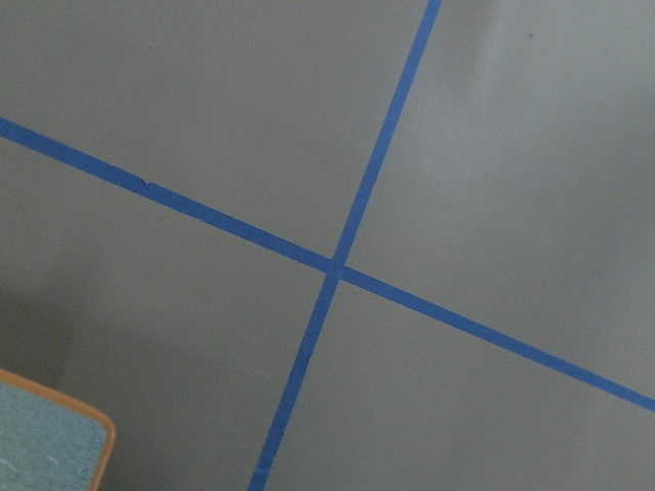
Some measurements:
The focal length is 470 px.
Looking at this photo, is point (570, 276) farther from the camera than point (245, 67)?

Yes.

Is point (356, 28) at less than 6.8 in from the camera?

No.

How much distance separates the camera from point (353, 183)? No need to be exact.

13 in.

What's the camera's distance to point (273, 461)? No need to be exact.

12 in.

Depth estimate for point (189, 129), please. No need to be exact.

12 in.

